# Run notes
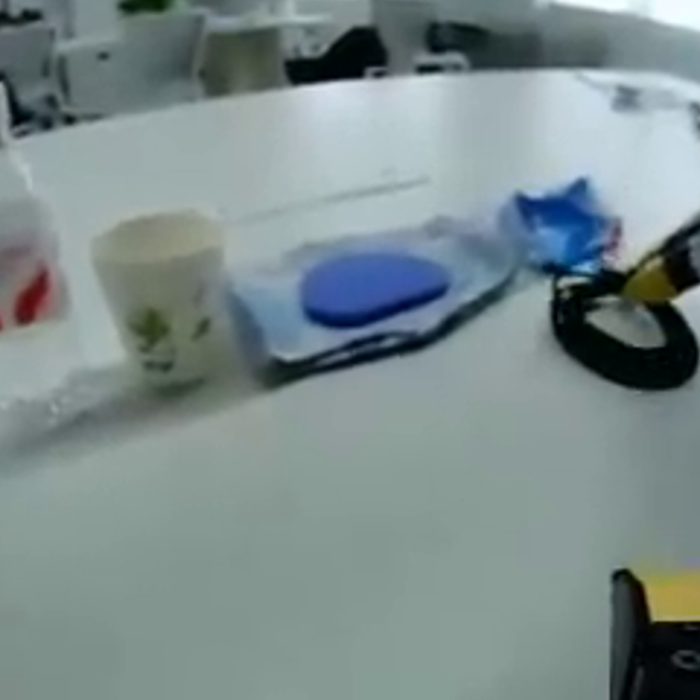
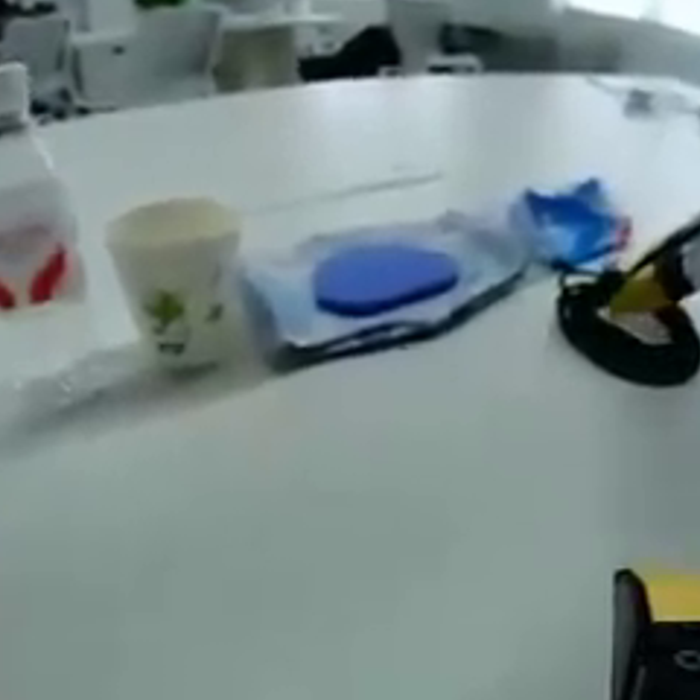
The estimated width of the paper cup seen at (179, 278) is 2.4 in.
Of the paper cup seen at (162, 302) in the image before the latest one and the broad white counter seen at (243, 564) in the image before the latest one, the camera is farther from the paper cup.
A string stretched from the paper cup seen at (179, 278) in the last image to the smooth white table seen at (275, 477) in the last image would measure 4.3 in.
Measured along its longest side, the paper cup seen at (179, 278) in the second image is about 3.9 in.
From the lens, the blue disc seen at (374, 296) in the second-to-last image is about 15.6 in away.
